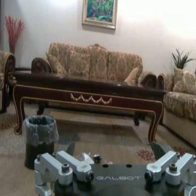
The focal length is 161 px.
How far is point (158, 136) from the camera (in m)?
2.122
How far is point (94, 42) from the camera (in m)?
3.658
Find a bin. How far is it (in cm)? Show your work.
Location: (40, 137)
Endpoints: (25, 142), (56, 141)
Apparent span = √((56 - 25)² + (142 - 141)²) = 31 px
Physical span ≈ 22.1 cm
Depth = focal length · physical span / apparent span = 161 · 22.1 / 31 = 114.8 cm
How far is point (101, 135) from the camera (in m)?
1.965
